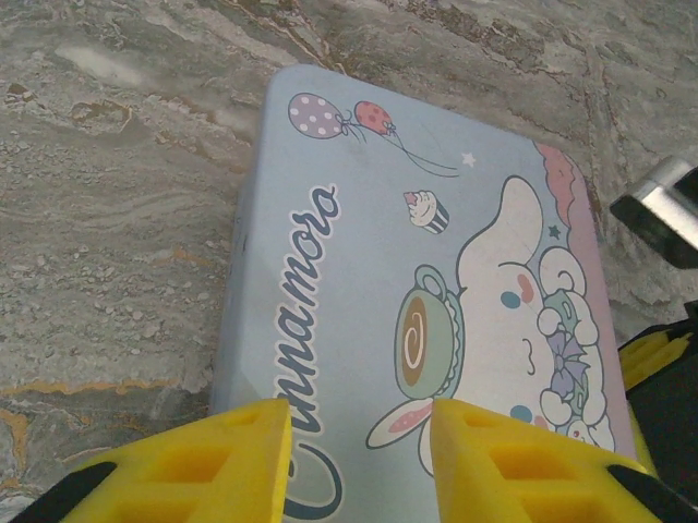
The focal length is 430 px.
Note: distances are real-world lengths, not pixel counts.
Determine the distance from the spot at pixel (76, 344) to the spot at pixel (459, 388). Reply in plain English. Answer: About 13.1cm.
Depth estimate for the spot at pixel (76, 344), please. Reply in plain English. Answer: Its depth is about 14.9cm.
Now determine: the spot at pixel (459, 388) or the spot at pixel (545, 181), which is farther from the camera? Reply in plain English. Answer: Probably the spot at pixel (545, 181).
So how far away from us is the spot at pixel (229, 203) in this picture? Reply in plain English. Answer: That's 18.8cm.
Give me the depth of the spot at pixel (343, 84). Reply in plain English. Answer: Roughly 13.5cm from the viewpoint.
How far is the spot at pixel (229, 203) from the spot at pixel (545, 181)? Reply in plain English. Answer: I'd say 13.0cm.
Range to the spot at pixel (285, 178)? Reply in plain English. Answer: I'd estimate 11.6cm.
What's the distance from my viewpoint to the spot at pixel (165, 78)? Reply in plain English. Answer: Approximately 19.4cm.
